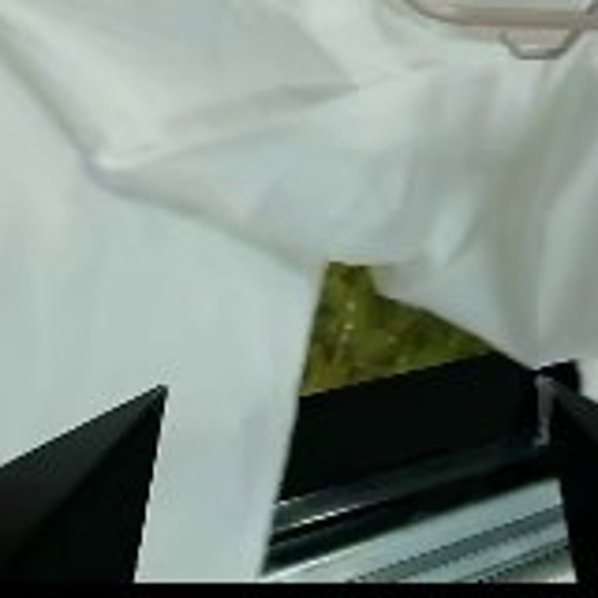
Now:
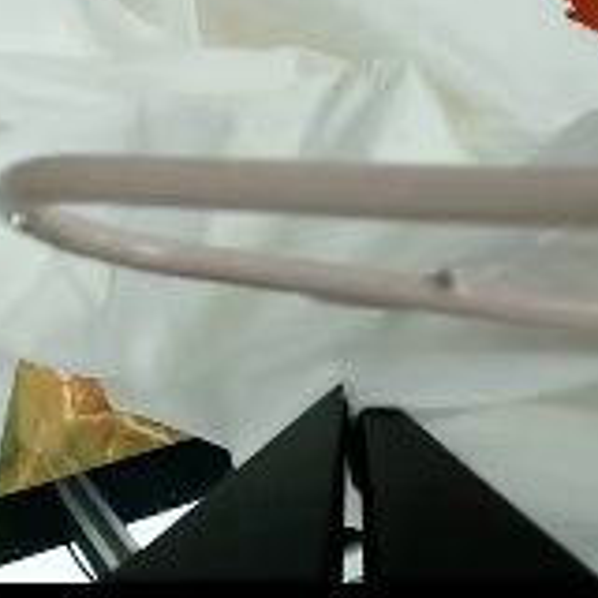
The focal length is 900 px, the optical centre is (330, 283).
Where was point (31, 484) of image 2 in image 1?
[337, 372]
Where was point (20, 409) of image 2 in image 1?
[329, 312]
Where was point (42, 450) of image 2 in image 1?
[343, 346]
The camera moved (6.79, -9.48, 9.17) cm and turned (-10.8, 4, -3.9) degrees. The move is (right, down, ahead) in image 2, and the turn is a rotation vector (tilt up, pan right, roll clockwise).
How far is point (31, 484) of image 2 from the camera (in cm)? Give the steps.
In image 1: (337, 372)
Lens distortion: small
With the camera's turn undone = (337, 372) rotated by (10.8, -4, 3.9) degrees = (274, 200)
Parallax in y = 200 − 484 = -284 px
Pixels from centre = 200 − 283 = -83 px
Depth = (focal length × move down − pixels from centre × move ahead) ÷ parallax = (900 × (-9.48) − (-83) × 9.17) ÷ (-284) = (-8532 − (-761.11)) ÷ (-284) = -7770.89 ÷ (-284) = 27.4 cm
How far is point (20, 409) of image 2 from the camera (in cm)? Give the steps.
In image 1: (329, 312)
Lens distortion: small
With the camera's turn undone = (329, 312) rotated by (10.8, -4, 3.9) degrees = (269, 139)
Parallax in y = 139 − 409 = -270 px
Pixels from centre = 139 − 283 = -144 px
Depth = (focal length × move down − pixels from centre × move ahead) ÷ parallax = (900 × (-9.48) − (-144) × 9.17) ÷ (-270) = (-8532 − (-1320.48)) ÷ (-270) = -7211.52 ÷ (-270) = 26.7 cm
